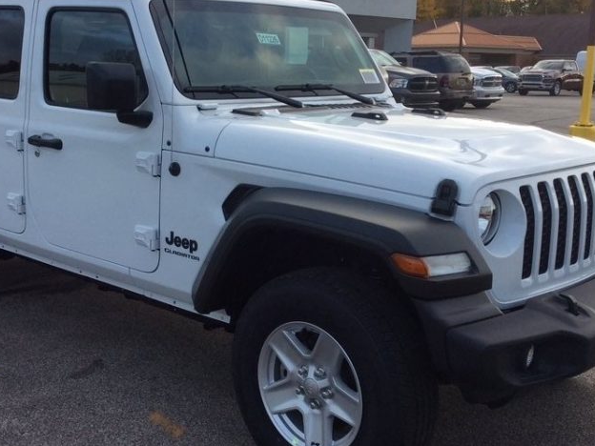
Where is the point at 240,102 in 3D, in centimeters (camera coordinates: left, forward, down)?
(27, 392, -57)

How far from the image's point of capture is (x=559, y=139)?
3928 millimetres

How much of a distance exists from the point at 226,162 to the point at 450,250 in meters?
1.08

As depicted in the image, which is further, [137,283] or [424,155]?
[137,283]

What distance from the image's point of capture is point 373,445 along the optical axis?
2.99m

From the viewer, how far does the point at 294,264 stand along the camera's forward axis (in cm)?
356

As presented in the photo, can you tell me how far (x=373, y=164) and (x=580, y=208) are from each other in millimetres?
1002

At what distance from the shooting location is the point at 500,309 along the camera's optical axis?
3092 mm

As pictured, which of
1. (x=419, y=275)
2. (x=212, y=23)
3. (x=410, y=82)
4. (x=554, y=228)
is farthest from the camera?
(x=410, y=82)

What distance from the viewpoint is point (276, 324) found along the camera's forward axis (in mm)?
3234

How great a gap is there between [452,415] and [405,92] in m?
4.02

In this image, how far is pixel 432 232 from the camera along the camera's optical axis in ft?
9.59

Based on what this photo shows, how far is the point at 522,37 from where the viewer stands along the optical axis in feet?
220

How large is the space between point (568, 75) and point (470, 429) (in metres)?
39.7

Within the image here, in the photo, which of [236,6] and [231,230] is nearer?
[231,230]

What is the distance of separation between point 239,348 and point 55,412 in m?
1.15

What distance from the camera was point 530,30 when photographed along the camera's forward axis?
69.8 meters

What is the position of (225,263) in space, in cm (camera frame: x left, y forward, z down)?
(30, 336, 17)

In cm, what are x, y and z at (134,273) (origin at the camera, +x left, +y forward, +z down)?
(78, 392, 25)

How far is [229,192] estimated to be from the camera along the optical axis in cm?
351

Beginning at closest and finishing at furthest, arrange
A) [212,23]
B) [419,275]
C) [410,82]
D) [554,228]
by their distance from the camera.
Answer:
1. [419,275]
2. [554,228]
3. [212,23]
4. [410,82]

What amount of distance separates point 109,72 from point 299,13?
1498 millimetres

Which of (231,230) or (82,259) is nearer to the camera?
(231,230)
